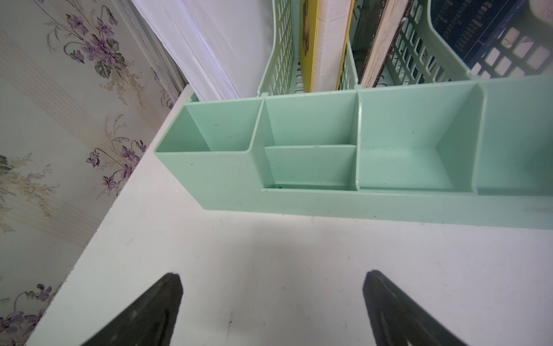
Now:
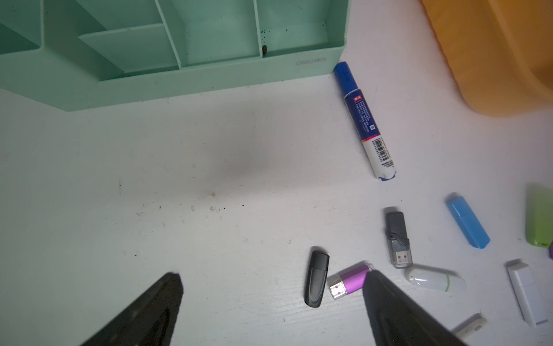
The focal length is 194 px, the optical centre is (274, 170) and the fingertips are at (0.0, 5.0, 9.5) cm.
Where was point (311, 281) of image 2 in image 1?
out of view
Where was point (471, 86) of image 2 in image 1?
out of view
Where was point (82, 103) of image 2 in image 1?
[226, 205]
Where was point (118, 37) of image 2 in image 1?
[299, 152]
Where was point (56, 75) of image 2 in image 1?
[233, 176]
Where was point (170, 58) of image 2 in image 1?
[334, 178]
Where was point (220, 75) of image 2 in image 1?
[399, 205]
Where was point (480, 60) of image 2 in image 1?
out of view
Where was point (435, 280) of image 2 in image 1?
out of view
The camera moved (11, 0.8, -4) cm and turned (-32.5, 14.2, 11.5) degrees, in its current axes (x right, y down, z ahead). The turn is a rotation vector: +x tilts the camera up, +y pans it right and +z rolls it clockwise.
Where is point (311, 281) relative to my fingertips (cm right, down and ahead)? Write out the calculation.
Same point in image 1: out of view, so can't triangulate
Depth ≈ 20.2 cm
Right of the camera ≈ 3.9 cm
Down from the camera ≈ 10.8 cm
Offset = (right, down, depth) - fingertips = (3.9, 10.8, 20.2) - (0.0, 5.0, 9.5) = (3.9, 5.8, 10.7) cm
Is that point where the fingertips would close? no
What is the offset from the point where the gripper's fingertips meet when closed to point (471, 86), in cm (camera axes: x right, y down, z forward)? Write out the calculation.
Same point in image 1: out of view, so can't triangulate
Depth ≈ 20.1 cm
Right of the camera ≈ 20.6 cm
Down from the camera ≈ -8.2 cm
Offset = (right, down, depth) - fingertips = (20.6, -8.2, 20.1) - (0.0, 5.0, 9.5) = (20.6, -13.2, 10.6) cm
Is that point where the fingertips would close? no
